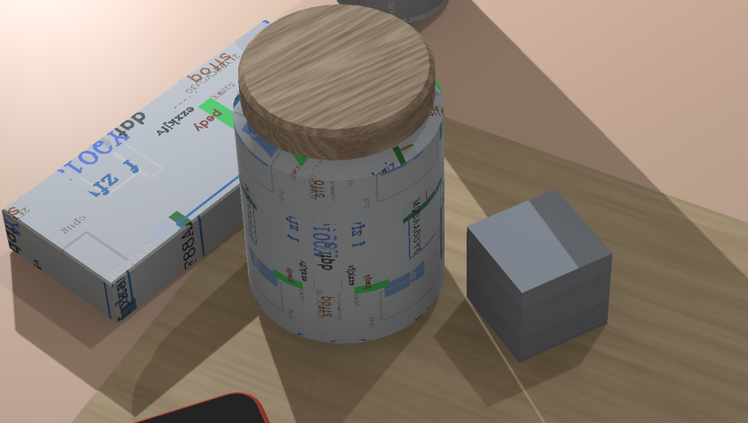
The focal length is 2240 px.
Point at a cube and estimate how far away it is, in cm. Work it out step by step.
Location: (538, 275)
Endpoints: (509, 208), (569, 340)
Apparent size = sqrt((569 - 509)^2 + (340 - 208)^2) = 145 px
Physical size ≈ 5.5 cm
Depth = focal length * physical size / apparent size = 2240 * 5.5 / 145 = 85.0 cm
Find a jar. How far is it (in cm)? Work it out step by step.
Location: (341, 173)
Endpoints: (239, 176), (443, 171)
Apparent size = sqrt((443 - 239)^2 + (176 - 171)^2) = 204 px
Physical size ≈ 7.4 cm
Depth = focal length * physical size / apparent size = 2240 * 7.4 / 204 = 81.3 cm
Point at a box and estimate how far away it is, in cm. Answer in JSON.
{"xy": [140, 195], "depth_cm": 87.4}
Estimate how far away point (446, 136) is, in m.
0.93
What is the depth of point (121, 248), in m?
0.85
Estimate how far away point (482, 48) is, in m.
0.96
